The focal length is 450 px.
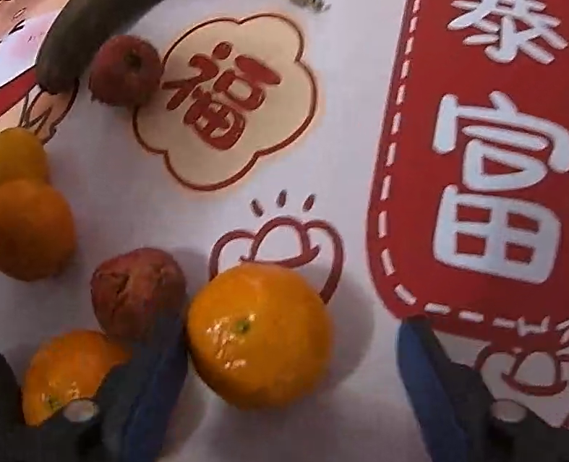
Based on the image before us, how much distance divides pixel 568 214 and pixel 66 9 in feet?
0.809

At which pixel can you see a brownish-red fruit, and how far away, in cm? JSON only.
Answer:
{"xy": [139, 293], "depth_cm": 12.6}

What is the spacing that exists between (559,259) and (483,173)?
0.041m

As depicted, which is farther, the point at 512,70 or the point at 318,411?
the point at 512,70

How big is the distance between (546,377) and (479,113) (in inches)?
3.83

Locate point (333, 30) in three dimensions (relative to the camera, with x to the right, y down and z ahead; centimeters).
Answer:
(2.1, -8.8, 17.8)

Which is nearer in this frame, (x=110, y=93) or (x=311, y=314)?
(x=311, y=314)

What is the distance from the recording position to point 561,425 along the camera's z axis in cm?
10.9

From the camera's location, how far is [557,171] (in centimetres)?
13.7

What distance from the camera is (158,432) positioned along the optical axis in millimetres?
88

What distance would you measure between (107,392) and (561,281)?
0.136 metres

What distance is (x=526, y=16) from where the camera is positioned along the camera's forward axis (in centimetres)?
16.2

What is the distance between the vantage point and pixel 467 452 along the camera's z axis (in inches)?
2.63

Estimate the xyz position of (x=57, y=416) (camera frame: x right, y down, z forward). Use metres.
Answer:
(-0.044, 0.036, 0.072)

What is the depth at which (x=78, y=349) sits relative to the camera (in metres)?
0.118

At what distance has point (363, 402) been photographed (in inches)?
4.97

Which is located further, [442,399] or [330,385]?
[330,385]

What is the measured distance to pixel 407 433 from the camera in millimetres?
120
